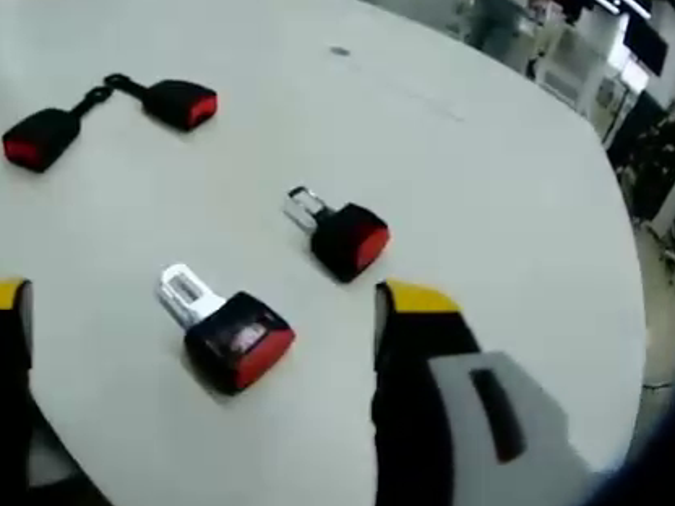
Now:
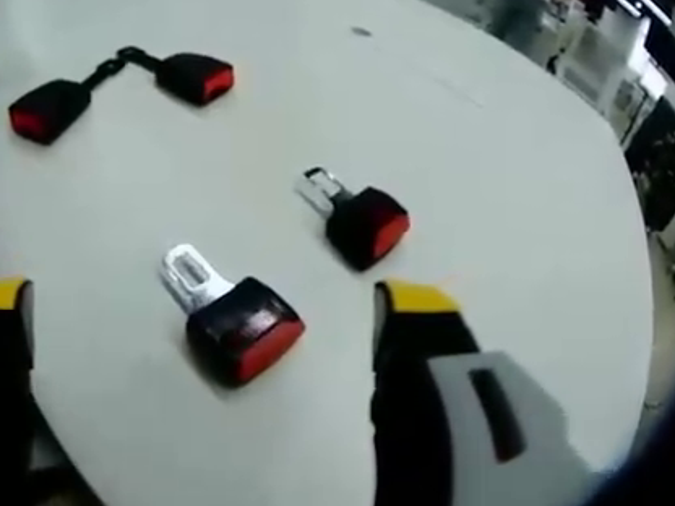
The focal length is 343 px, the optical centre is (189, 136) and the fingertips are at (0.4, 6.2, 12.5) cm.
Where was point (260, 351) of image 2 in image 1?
[255, 359]
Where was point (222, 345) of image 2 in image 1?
[220, 356]
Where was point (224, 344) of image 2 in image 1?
[222, 354]
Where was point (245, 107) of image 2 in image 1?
[229, 131]
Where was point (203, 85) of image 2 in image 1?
[189, 110]
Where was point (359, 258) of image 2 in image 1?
[343, 270]
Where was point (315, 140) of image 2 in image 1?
[297, 160]
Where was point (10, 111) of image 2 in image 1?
[4, 139]
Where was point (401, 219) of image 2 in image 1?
[381, 232]
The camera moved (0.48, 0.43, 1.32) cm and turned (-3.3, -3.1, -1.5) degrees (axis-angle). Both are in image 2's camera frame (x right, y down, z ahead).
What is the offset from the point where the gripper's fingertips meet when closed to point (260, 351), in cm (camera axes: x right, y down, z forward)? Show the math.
Same point in image 1: (255, 359)
Lens distortion: too large to triangulate
Depth ≈ 13.3 cm
Right of the camera ≈ 3.3 cm
Down from the camera ≈ 9.9 cm
Offset = (right, down, depth) − fingertips = (3.3, 9.9, 13.3) − (0.4, 6.2, 12.5) = (2.9, 3.7, 0.8) cm
Would the fingertips close on that exact spot? no
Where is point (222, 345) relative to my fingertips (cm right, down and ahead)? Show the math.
Same point in image 1: (220, 356)
Lens distortion: too large to triangulate
Depth ≈ 13.6 cm
Right of the camera ≈ 1.5 cm
Down from the camera ≈ 9.7 cm
Offset = (right, down, depth) − fingertips = (1.5, 9.7, 13.6) − (0.4, 6.2, 12.5) = (1.1, 3.5, 1.1) cm
Would the fingertips close on that exact spot? no
